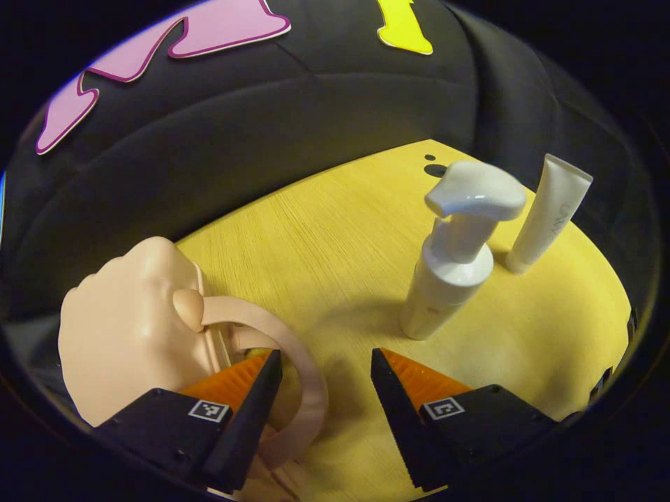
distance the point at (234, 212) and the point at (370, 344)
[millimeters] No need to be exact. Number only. 345
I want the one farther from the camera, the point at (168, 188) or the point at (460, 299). point at (168, 188)
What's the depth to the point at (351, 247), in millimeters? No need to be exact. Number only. 314
